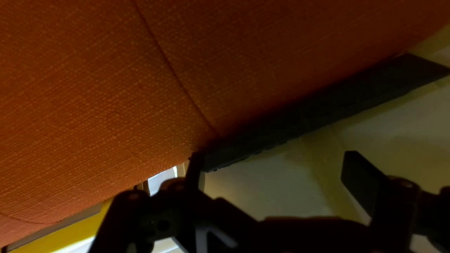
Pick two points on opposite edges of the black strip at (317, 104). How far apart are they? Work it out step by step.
True span ≈ 2.4 cm
Edge pixels: (313, 93), (326, 125)
Span in the image = √((326 - 313)² + (125 - 93)²) = 35 px
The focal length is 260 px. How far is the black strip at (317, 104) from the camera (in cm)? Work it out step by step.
Distance = focal length × true span / span in the image = 260 × 2.4 / 35 = 17.8 cm
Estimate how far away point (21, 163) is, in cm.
18.5
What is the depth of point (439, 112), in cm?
18.5
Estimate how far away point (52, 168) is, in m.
0.189
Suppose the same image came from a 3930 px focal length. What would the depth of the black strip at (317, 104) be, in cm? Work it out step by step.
Distance = focal length × true span / span in the image = 3930 × 2.4 / 35 = 269.5 cm
